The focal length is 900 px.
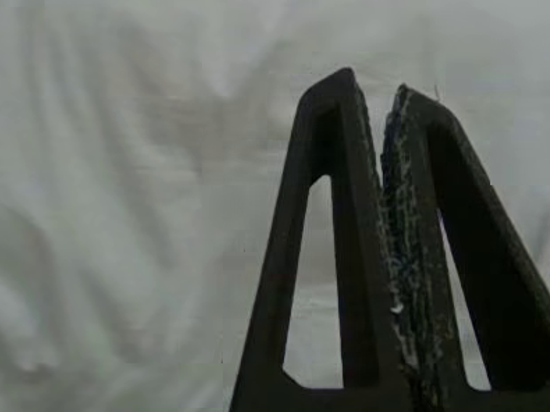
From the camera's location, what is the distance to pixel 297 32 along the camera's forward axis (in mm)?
518

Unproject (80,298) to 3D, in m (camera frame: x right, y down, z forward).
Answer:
(-0.114, 0.053, 0.536)

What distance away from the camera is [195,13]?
0.52 meters

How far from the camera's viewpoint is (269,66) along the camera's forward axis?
0.52 metres

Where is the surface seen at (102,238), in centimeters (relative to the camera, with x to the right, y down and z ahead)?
(-10.0, 1.8, 53.2)

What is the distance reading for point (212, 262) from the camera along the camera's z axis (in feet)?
1.77

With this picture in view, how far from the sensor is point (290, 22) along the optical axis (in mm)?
520

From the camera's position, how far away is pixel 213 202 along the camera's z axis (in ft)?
1.75

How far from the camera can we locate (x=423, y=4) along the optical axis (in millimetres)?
514

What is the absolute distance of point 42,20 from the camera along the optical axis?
1.735 ft

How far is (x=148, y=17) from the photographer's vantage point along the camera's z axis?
52.4cm

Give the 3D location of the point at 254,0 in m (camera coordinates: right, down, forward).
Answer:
(-0.012, -0.122, 0.526)
